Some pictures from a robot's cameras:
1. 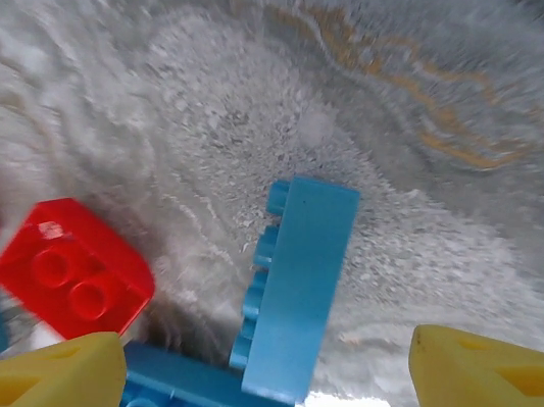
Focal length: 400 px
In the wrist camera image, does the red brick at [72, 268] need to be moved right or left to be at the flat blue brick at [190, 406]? right
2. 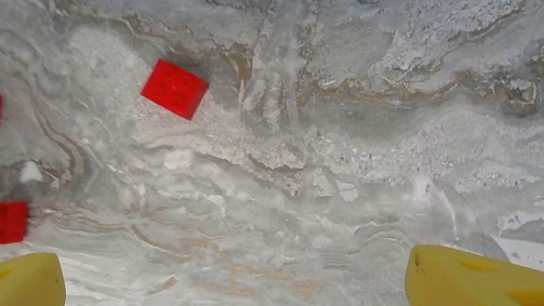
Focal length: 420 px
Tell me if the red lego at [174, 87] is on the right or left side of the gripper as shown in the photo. left
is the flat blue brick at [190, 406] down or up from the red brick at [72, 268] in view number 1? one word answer down
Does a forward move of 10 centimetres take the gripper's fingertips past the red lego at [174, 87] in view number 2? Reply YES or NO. NO
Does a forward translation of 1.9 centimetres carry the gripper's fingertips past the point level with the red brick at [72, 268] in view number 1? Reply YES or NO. NO
